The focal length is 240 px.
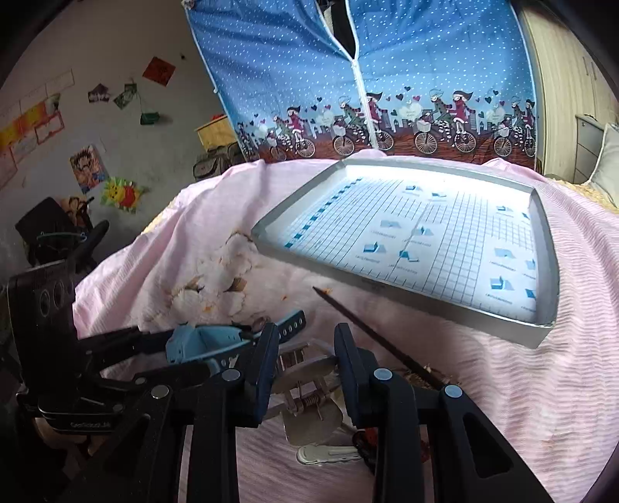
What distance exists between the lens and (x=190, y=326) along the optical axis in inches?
6.90

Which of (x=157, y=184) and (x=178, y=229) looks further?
(x=157, y=184)

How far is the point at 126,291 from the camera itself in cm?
28.5

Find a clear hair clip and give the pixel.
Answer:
(309,391)

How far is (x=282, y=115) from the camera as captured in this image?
3.098 ft

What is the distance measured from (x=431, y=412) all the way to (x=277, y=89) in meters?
1.186

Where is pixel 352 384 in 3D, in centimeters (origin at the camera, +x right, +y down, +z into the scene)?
(1.7, 4.1, 7.7)

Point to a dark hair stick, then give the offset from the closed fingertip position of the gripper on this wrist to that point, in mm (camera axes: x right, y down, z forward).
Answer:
(375, 334), offset (54, 15, 50)

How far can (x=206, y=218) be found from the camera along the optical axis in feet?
1.387

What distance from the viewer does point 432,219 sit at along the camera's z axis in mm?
261

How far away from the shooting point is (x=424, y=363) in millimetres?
149

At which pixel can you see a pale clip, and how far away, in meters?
[329, 453], 0.109 meters

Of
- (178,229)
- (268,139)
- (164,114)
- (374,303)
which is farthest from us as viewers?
(164,114)

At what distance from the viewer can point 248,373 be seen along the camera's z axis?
0.255 feet

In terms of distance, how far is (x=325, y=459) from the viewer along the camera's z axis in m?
0.105

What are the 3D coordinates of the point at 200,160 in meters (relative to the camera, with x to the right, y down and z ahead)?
(-0.691, -0.722, 1.346)

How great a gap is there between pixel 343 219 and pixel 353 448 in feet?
0.871

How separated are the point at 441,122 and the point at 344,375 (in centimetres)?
98.1

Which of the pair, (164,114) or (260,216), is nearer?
(260,216)

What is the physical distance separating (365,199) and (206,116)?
2.506 meters
